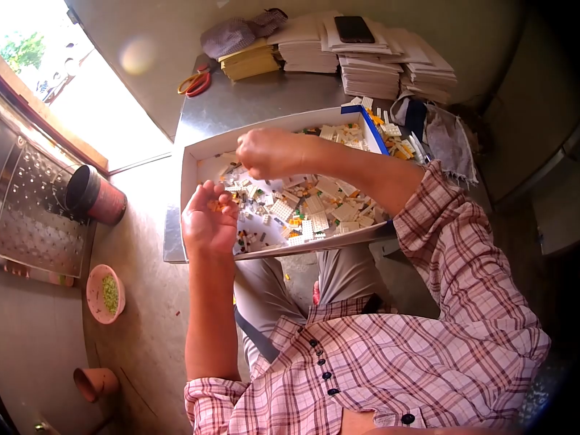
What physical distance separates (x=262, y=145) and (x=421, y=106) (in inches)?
14.90

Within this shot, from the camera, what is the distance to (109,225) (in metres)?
1.203

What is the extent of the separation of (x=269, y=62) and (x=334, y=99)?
0.199m

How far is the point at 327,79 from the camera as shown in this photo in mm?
526

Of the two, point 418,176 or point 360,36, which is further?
point 360,36

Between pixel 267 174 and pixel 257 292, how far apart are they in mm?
322

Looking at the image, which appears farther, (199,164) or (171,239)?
(199,164)

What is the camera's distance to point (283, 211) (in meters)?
0.377

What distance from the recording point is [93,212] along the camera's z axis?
983mm

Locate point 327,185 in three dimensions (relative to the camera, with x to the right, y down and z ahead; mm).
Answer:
(65, -55, 380)

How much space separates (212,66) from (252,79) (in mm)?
182

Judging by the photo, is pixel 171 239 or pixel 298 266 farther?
pixel 298 266

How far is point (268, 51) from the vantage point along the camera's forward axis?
45.5 centimetres

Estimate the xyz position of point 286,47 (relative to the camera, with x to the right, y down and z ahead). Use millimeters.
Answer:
(3, -417, 433)

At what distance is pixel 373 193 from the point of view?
274mm

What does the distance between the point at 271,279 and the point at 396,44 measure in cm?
67.0

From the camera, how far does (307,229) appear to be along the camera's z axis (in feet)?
1.176

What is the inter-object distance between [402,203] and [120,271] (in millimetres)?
1504

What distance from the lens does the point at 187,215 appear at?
0.284 m

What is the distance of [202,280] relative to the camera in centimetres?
26.2

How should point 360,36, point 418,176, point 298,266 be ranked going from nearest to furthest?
point 418,176
point 360,36
point 298,266

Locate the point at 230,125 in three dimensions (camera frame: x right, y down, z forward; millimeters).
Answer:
(-130, -204, 456)

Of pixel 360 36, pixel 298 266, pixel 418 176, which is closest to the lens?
pixel 418 176
